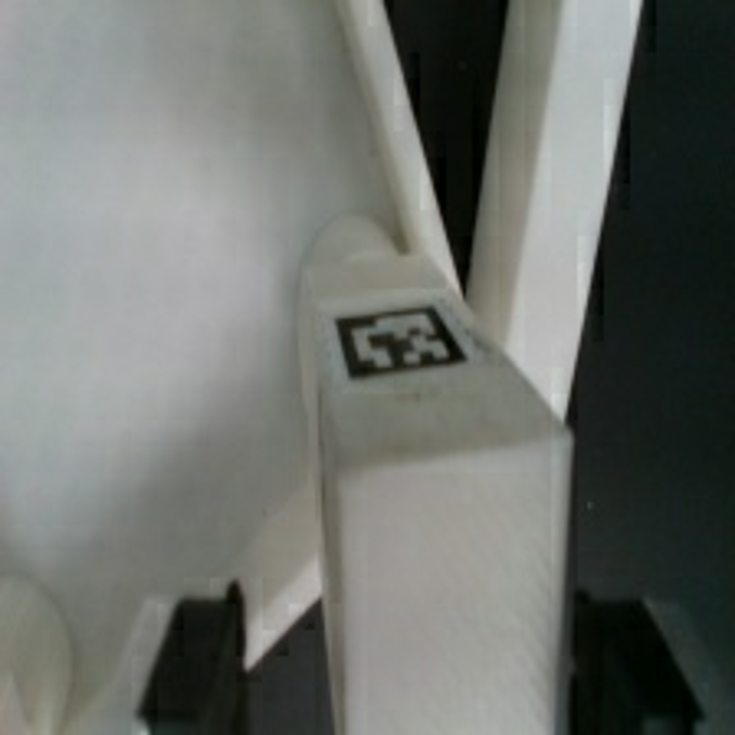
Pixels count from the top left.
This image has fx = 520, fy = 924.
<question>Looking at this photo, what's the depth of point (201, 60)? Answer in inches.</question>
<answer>5.2 in</answer>
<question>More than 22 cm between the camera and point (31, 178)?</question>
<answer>no</answer>
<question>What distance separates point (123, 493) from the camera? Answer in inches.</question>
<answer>5.9 in</answer>
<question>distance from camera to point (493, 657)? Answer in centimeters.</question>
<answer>7.7 cm</answer>
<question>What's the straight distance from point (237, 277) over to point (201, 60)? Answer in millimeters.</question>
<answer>33 mm</answer>
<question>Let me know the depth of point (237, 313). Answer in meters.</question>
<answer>0.146 m</answer>
